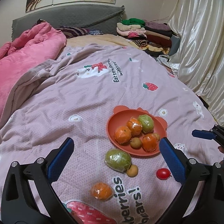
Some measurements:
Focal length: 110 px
Operator: Tell me the distance from the viewpoint to the point at x=178, y=45. (Unit: m) Roughly is fine. Just the number.
Robot: 1.25
Operator: What distance is the red tomato at pixel x=163, y=173 from the camera at (m)? Roughly is fine. Just the number.
Robot: 0.19
Operator: does the orange bear-eared plate at pixel x=112, y=127 sit further than 0.13 m away from the lens
Yes or no?
Robot: yes
Operator: Please report the distance between the lens and the wrapped green fruit at pixel x=118, y=160. (Unit: m) Roughly is fine. Just the number.
Robot: 0.19
Operator: With the pink strawberry-print bed cover at pixel x=81, y=96 as zero, what's the depth of the point at x=166, y=53 (m)? Roughly is fine. Just the number.
Robot: 1.10
Operator: From where this photo was taken, how far away is the small yellow fruit at pixel x=132, y=170 (m)? Roughly is fine. Just the number.
Robot: 0.19
